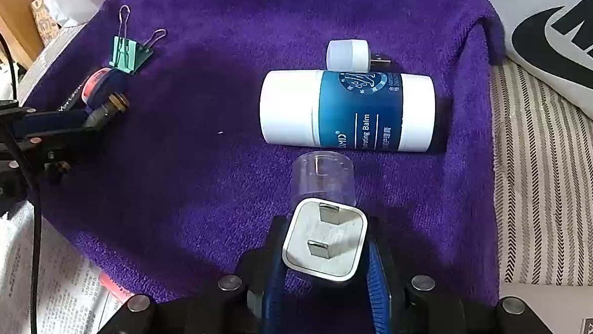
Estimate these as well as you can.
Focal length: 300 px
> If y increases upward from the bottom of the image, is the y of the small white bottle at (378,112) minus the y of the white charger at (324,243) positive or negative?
Positive
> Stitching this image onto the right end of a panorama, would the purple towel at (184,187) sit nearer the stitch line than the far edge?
Yes
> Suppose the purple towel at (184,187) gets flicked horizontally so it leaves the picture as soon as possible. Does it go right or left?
Left
